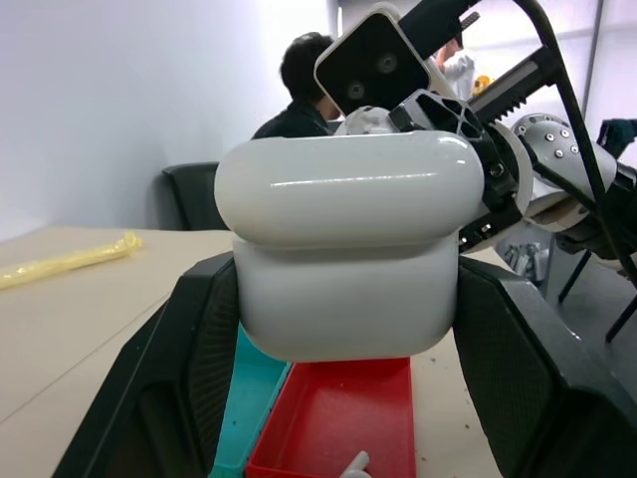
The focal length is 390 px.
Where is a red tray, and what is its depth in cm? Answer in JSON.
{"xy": [336, 410], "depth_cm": 27.4}
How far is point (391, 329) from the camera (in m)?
0.084
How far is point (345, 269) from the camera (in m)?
0.082
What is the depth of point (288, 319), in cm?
8.5
